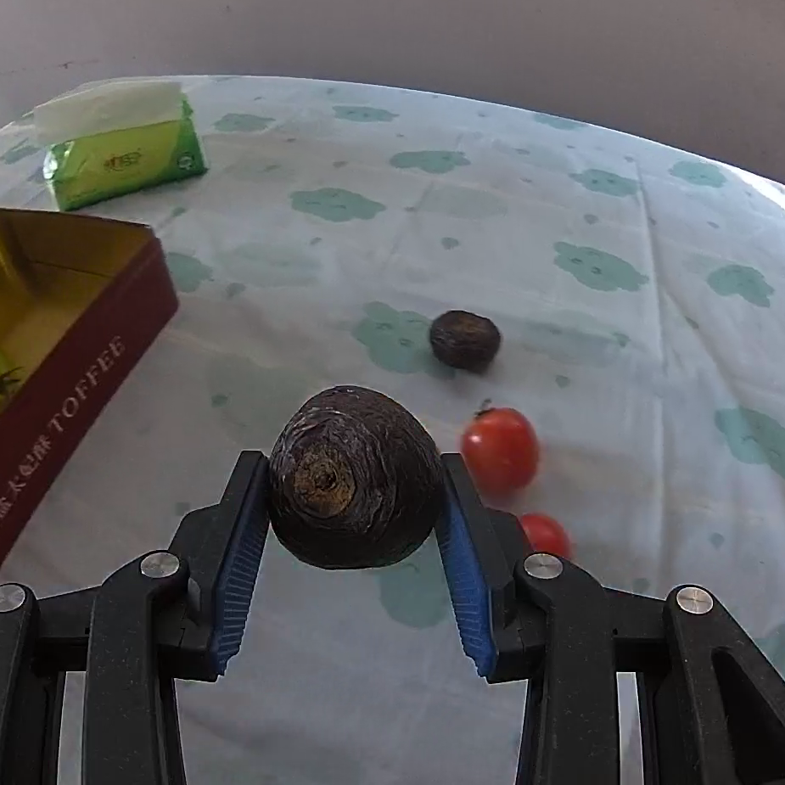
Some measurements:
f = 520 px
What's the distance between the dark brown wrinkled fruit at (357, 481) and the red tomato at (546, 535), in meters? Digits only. 0.103
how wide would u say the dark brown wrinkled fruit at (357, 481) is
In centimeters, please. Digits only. 3.6
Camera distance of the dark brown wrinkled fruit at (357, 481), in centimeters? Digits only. 10.1
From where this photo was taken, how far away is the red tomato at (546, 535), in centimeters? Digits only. 16.5
